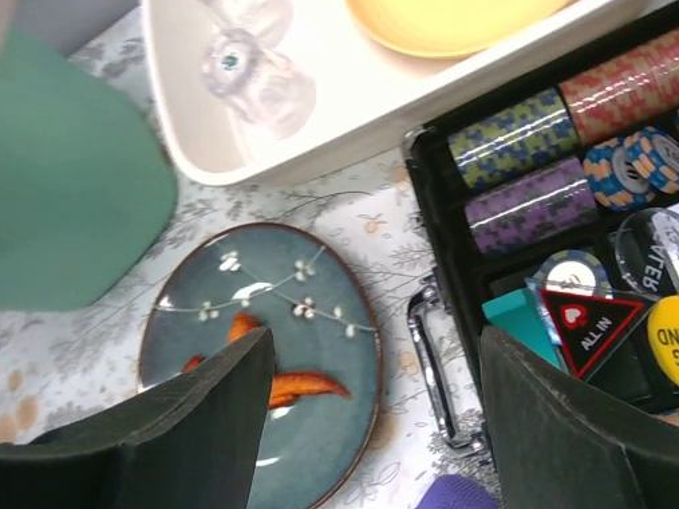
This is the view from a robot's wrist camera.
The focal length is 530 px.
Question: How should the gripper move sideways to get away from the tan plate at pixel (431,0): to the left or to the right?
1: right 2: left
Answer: 2

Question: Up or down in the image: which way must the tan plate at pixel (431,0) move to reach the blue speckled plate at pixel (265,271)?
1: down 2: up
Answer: 1

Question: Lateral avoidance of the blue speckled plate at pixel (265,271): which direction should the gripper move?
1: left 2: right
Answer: 2

